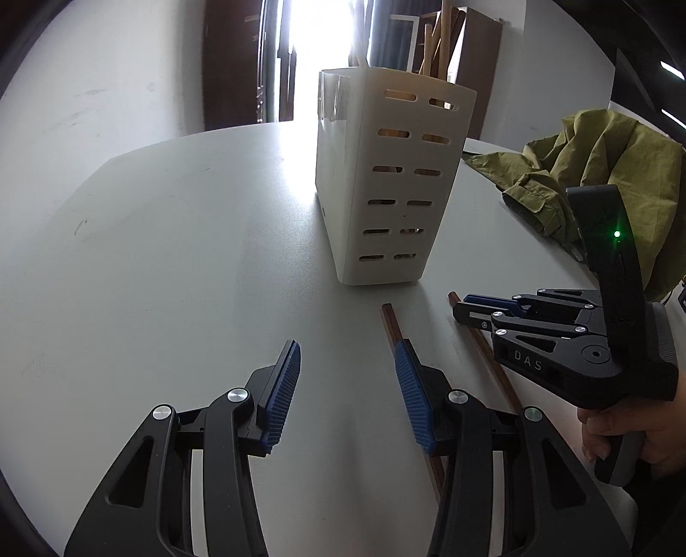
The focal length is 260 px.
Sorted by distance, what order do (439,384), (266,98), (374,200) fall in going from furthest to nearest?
(266,98) > (374,200) > (439,384)

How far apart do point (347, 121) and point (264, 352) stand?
16.2 cm

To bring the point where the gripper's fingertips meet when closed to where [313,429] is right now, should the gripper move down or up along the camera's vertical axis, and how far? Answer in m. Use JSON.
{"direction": "down", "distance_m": 0.052}

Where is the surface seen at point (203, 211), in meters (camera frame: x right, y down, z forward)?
(-0.184, -0.093, 0.291)

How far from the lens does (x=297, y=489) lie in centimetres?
11.1

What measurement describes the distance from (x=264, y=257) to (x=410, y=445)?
0.199 meters

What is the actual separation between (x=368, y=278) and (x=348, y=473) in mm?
145

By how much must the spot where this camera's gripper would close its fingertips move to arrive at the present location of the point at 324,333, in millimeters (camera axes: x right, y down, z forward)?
(-16, 2, 57)

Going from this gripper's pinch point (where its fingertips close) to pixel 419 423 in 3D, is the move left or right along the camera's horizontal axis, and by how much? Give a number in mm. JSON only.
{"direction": "right", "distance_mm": 25}

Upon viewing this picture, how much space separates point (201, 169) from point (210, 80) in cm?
182.2

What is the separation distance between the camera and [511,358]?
11.6 cm

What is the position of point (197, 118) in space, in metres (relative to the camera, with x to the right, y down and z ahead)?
(-1.097, -1.205, 1.409)

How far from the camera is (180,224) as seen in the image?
0.270 metres

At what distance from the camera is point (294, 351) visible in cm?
11.3

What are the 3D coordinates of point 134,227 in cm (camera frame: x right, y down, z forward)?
(-28.6, -7.5, 26.2)

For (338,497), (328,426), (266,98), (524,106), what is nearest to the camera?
(338,497)

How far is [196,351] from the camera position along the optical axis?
6.47 inches

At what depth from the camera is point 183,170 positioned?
39.0cm

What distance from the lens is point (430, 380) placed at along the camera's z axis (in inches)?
3.50

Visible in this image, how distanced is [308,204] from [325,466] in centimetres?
28.0

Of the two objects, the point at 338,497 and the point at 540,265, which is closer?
the point at 338,497

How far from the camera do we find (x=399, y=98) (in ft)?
0.381

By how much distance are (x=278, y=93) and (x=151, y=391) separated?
3.183 meters

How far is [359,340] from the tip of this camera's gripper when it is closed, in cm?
5.7

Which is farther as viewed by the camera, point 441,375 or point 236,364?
point 236,364

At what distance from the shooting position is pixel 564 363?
8.4cm

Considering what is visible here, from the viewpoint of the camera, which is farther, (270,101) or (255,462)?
(270,101)
